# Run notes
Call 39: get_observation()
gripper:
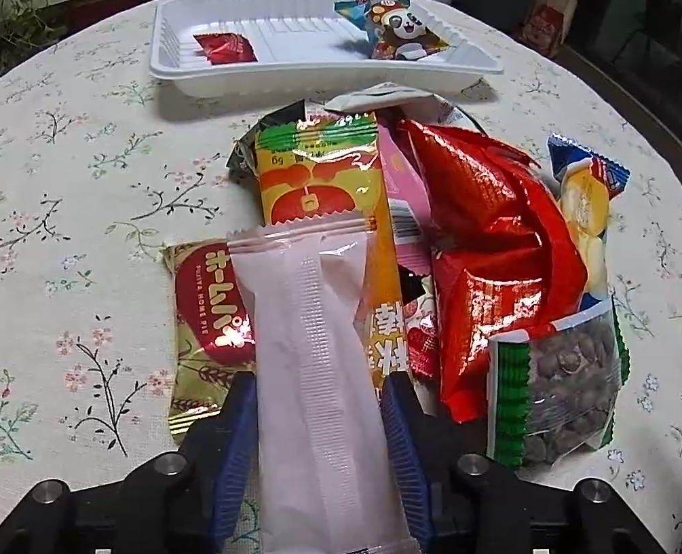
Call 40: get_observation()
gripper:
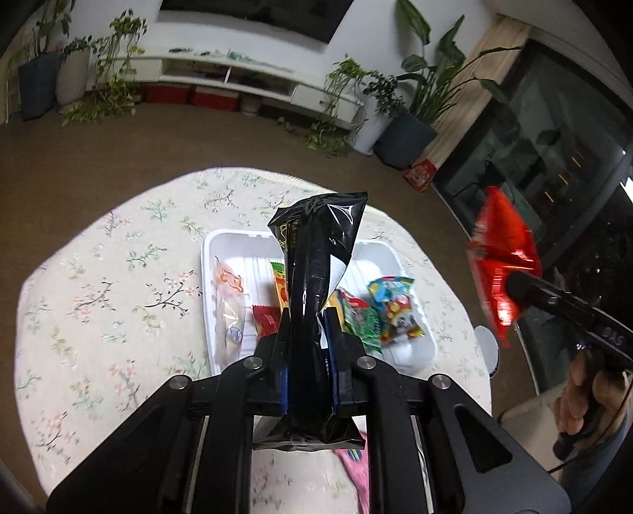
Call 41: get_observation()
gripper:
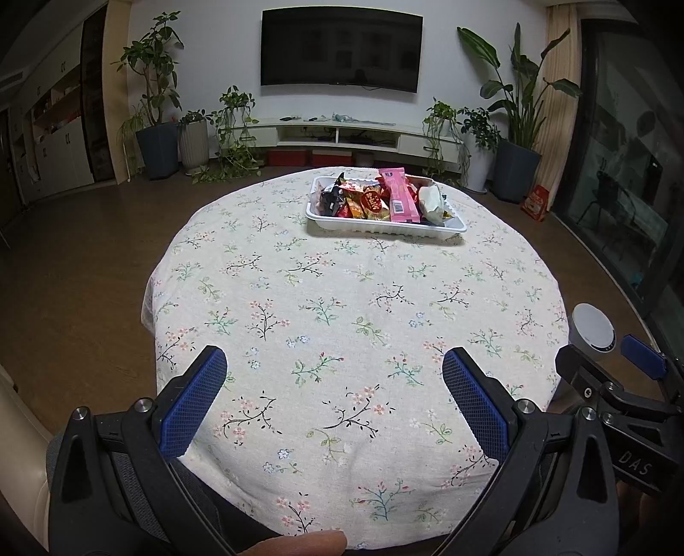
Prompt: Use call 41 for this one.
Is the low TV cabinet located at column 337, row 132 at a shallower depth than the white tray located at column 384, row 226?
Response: no

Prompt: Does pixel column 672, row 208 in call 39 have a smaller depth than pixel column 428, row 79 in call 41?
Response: yes

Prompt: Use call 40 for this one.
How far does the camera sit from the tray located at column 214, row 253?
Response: 252 millimetres

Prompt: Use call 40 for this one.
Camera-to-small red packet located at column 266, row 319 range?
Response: 243 millimetres

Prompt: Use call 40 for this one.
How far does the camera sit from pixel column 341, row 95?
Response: 1535 millimetres

